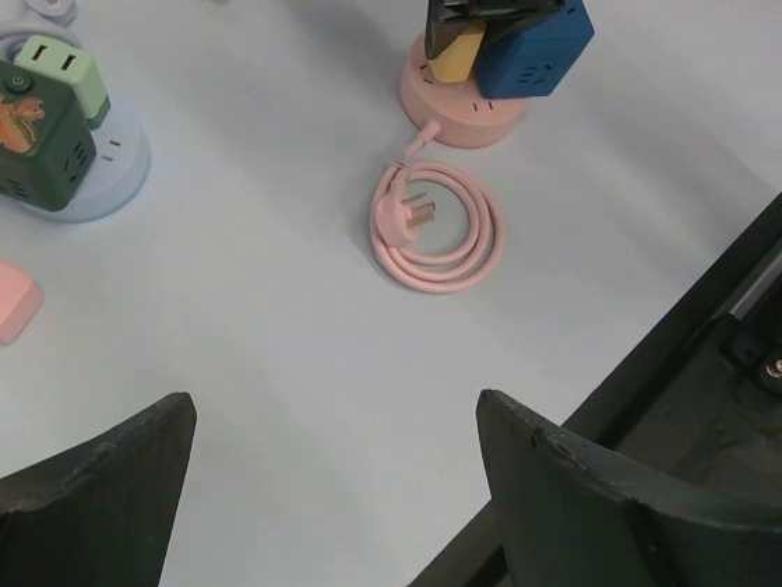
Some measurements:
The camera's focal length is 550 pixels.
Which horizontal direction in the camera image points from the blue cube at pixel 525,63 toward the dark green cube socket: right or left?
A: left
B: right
A
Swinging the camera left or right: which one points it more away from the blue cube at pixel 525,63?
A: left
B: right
A
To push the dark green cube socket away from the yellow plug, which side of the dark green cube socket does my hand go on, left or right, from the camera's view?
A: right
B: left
A
